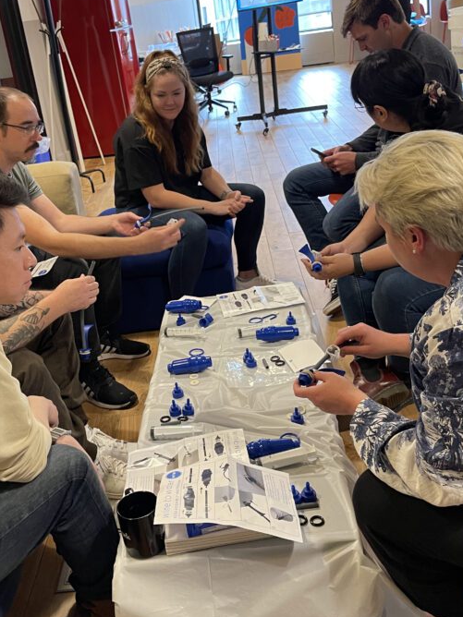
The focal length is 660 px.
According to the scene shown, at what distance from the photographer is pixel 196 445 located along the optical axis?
5.12 ft

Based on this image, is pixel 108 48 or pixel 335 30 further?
pixel 335 30

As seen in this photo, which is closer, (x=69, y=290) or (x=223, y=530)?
(x=223, y=530)

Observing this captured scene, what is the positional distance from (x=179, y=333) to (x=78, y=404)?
459 mm

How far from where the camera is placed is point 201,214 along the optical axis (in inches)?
124

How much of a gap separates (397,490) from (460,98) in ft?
4.89

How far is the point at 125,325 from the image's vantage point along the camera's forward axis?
3171mm

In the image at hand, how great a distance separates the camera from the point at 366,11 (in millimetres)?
2849

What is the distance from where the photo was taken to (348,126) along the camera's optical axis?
690cm

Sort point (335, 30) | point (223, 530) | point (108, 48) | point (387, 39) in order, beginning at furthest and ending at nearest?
point (335, 30)
point (108, 48)
point (387, 39)
point (223, 530)

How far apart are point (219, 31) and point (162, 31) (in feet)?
9.85

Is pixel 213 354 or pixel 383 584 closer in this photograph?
pixel 383 584

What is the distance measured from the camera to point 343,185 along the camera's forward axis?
128 inches

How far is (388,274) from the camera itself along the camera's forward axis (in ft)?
7.32

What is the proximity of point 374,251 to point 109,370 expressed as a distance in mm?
1268

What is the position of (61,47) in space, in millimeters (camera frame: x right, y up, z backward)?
(-1652, 2539, -6226)

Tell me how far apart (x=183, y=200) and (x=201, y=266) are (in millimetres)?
326

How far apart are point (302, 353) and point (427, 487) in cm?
75

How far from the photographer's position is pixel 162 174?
123 inches

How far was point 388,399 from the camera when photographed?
2428 mm

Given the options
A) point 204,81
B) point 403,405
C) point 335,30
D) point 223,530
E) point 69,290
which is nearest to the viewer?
point 223,530

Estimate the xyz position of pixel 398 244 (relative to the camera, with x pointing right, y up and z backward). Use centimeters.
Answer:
(31, 12, -125)

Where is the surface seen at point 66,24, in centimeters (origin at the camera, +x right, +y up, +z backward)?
(-167, 287, -646)
